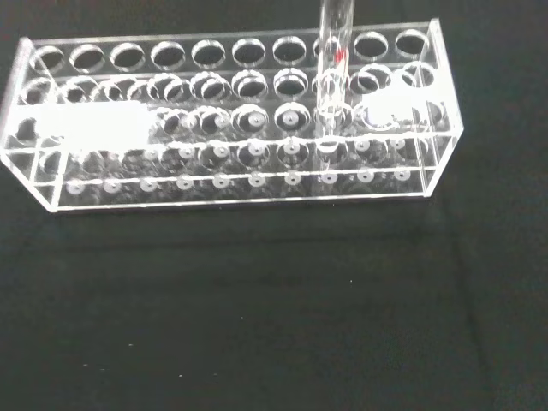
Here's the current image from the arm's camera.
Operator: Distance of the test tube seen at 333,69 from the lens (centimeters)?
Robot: Roughly 27.8 centimeters.
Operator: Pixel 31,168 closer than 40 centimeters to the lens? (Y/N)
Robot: Y
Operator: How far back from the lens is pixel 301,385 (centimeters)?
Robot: 28.8 centimeters from the camera.
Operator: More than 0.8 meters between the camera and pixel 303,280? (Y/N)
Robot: N
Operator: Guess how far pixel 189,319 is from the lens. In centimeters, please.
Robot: 30.7 centimeters, roughly.
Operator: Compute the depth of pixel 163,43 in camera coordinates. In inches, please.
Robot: Maybe 12.2 inches.
